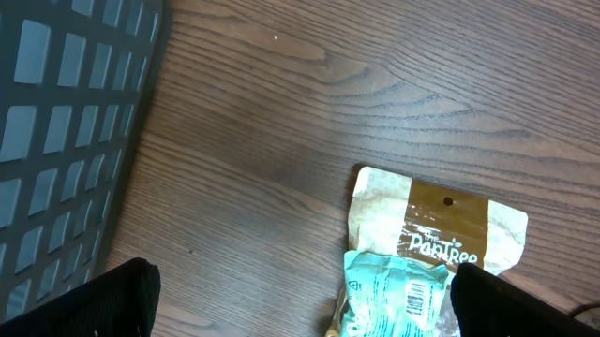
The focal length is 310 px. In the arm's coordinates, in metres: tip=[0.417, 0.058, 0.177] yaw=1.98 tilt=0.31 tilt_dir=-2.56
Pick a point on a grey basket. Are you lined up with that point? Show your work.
Grey basket: pixel (80, 55)
Going straight down, the gripper lands at: (310, 176)
Error right in the picture ≈ -0.115 m
Error up in the picture ≈ 0.080 m
Picture right, in the arm's axes = (cos(yaw), sin(yaw)) = (cos(1.98), sin(1.98)) = (-0.398, 0.917)
Picture up, in the arm's axes = (-sin(yaw), cos(yaw)) = (-0.917, -0.398)
Move = error right × picture right + error up × picture up = -0.115 × (-0.398, 0.917) + 0.080 × (-0.917, -0.398) = (-0.028, -0.137) m
Target = tip + move = (0.417, 0.058) + (-0.028, -0.137) = (0.389, -0.079) m
Distance to move = √((-0.028)² + (-0.137)²) = 0.140 m
Lined up (within 0.02 m)? 0.140 ≥ 0.02, so no
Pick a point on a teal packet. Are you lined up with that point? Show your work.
Teal packet: pixel (397, 288)
Going straight down, the gripper lands at: (310, 176)
Error right in the picture ≈ 0.070 m
Error up in the picture ≈ -0.078 m
Picture right, in the arm's axes = (cos(yaw), sin(yaw)) = (cos(1.98), sin(1.98)) = (-0.398, 0.917)
Picture up, in the arm's axes = (-sin(yaw), cos(yaw)) = (-0.917, -0.398)
Move = error right × picture right + error up × picture up = 0.070 × (-0.398, 0.917) + (-0.078) × (-0.917, -0.398) = (0.044, 0.095) m
Target = tip + move = (0.417, 0.058) + (0.044, 0.095) = (0.461, 0.153) m
Distance to move = √(0.044² + 0.095²) = 0.105 m
Lined up (within 0.02 m)? 0.105 ≥ 0.02, so no
